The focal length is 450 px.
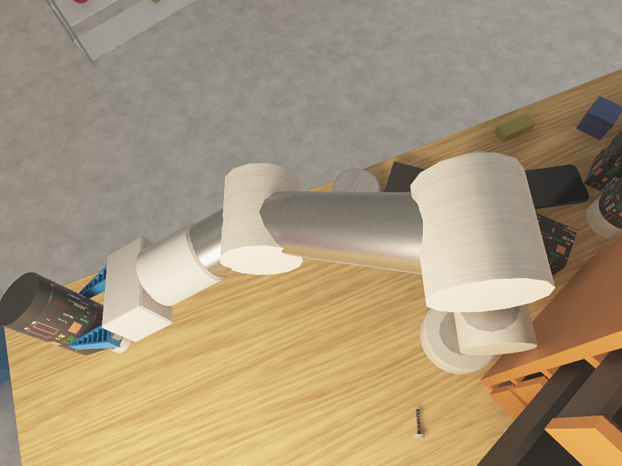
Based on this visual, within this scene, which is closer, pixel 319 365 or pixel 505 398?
pixel 505 398

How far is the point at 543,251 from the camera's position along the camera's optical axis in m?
0.30

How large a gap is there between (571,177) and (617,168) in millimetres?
74

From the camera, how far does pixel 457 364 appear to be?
645 millimetres

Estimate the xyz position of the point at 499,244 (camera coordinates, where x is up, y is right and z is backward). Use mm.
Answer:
(-7, 120, -284)

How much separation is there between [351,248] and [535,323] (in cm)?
44.0

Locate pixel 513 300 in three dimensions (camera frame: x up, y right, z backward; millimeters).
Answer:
(-49, 146, -322)

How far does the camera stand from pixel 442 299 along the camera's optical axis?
12.39 inches

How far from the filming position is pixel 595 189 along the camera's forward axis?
78.9cm

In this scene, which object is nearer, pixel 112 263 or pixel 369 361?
pixel 112 263

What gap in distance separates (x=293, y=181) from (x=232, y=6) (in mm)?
1796

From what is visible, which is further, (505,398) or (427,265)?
(505,398)

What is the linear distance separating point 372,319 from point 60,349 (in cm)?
50.2

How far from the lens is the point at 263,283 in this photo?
74.5cm

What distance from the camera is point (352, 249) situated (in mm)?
370

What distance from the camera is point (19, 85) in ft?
6.00

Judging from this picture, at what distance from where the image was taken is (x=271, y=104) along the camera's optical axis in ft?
5.68
